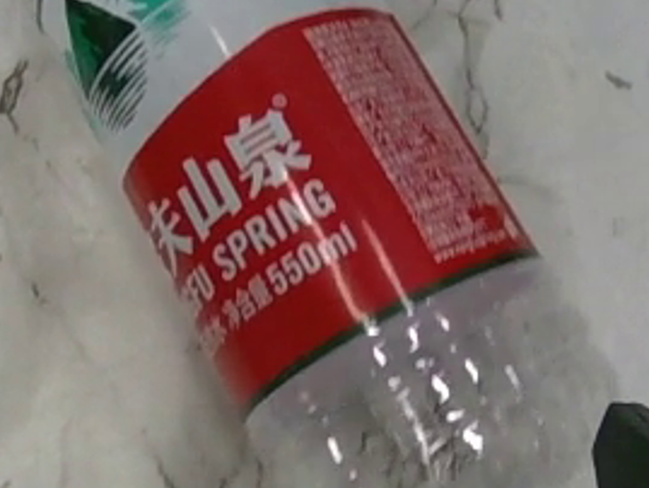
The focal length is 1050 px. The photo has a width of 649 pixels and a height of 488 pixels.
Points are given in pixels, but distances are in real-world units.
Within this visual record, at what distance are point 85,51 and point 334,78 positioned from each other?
48 millimetres

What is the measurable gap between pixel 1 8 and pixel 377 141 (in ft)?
0.403

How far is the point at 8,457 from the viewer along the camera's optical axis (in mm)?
225

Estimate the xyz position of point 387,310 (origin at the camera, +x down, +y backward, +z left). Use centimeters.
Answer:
(1.1, -16.6, -1.0)

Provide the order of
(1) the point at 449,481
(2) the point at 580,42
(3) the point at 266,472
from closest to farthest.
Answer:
(1) the point at 449,481, (3) the point at 266,472, (2) the point at 580,42

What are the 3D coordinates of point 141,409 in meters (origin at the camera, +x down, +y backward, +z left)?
(0.036, -0.226, 0.040)

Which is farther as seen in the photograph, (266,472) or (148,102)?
(266,472)

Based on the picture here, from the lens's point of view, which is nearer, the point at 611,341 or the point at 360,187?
the point at 360,187

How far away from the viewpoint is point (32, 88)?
0.248m

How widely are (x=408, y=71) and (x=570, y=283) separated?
70mm

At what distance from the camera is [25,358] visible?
0.756 feet

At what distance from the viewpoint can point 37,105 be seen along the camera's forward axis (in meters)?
0.246

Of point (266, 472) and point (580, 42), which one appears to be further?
point (580, 42)

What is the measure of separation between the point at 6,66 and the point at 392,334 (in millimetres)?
133

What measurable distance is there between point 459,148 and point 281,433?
0.059 m

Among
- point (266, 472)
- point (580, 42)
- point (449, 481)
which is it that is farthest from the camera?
point (580, 42)

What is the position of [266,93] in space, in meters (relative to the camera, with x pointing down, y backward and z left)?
(-0.025, -0.176, 0.010)

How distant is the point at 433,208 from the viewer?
0.173 m

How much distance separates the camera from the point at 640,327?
0.744 feet

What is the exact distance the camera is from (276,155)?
173 millimetres

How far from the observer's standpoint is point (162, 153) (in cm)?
18.2

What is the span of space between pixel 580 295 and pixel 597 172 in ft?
0.095

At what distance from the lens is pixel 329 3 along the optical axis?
7.32 inches
